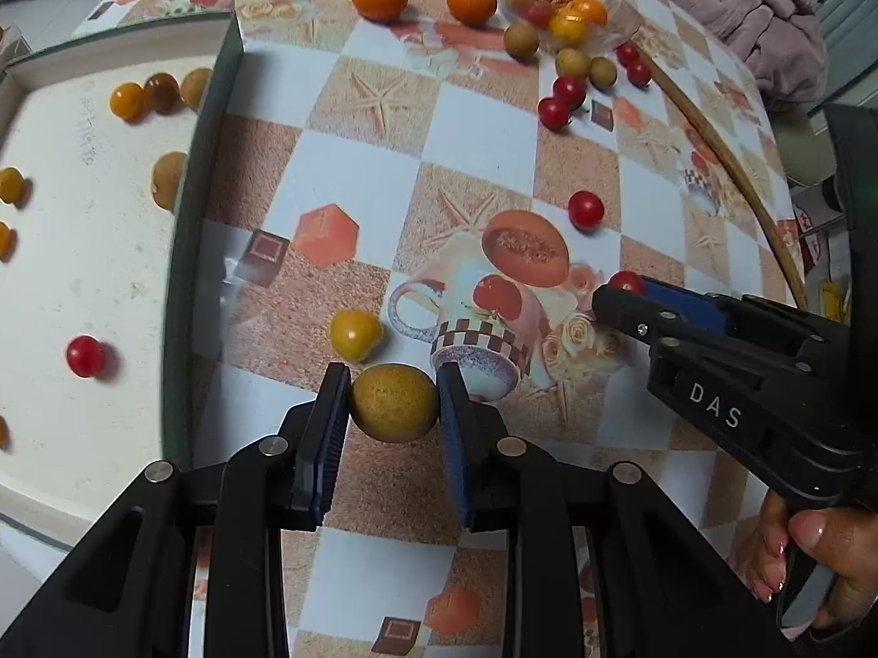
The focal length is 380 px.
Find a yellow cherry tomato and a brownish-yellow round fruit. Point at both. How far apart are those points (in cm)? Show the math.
Yellow cherry tomato: at (354, 336), depth: about 15.5 cm
Brownish-yellow round fruit: at (393, 402), depth: about 10.7 cm
Offset across the image: about 2.0 cm
Depth offset = 15.5 - 10.7 = 4.8 cm
Total distance = sqrt(offset across the image^2 + depth offset^2) = sqrt(2.0^2 + 4.8^2) = 5.2 cm
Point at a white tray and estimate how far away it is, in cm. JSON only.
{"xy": [80, 286], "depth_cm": 15.1}
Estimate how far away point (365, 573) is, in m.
0.143
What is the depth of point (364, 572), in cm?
14.4
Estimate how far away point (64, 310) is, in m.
0.146
